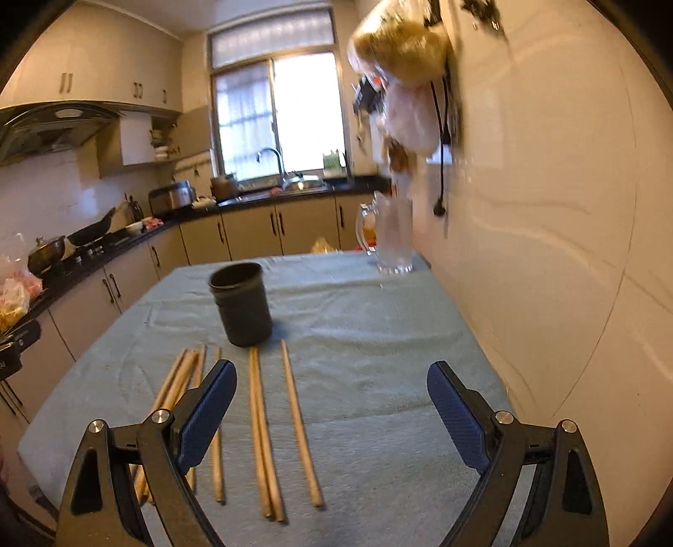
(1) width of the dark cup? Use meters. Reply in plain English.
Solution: 0.071 m
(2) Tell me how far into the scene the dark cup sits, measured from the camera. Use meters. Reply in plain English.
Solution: It's 0.324 m away.
